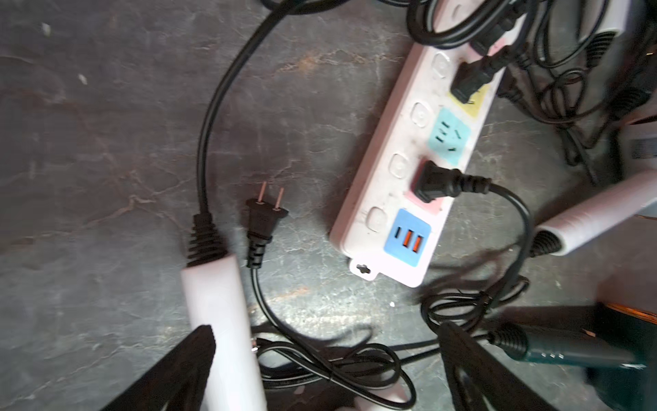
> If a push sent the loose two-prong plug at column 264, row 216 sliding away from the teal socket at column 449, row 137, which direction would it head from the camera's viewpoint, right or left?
left
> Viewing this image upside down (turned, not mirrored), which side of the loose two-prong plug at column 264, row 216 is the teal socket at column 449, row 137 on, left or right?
left
